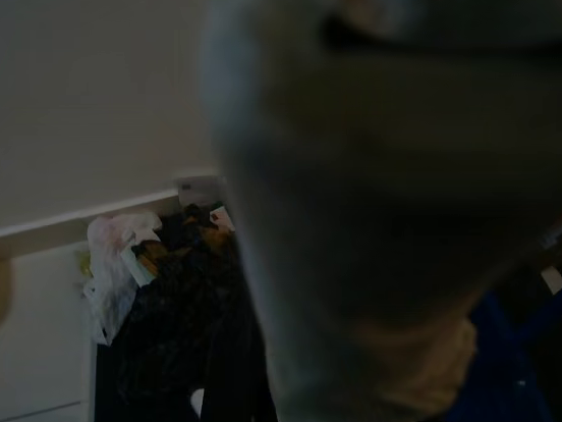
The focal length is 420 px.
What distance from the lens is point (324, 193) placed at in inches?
2.63

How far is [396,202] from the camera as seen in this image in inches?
2.48

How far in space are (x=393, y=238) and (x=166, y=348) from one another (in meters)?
0.698

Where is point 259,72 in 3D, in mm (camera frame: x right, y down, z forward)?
(-4, -25, 77)

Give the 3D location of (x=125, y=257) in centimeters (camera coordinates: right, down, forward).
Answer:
(-27.9, 8.3, 75.0)

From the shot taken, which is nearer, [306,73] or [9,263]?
[306,73]

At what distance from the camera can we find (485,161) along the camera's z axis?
0.200 feet

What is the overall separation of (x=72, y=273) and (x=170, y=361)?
0.275 m

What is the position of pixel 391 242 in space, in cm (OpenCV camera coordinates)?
(1.7, 0.5, 6.4)

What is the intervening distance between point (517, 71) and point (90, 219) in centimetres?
81.8

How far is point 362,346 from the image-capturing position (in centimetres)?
6.5

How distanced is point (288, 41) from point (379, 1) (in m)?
0.017

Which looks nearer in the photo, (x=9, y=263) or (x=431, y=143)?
(x=431, y=143)

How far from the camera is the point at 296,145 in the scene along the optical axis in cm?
7.0

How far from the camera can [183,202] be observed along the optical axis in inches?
31.13

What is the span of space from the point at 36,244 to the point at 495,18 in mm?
904

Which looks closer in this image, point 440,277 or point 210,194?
point 440,277

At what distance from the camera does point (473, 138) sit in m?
0.062

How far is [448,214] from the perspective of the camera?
0.062 metres

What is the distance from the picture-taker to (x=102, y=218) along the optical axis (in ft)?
2.542
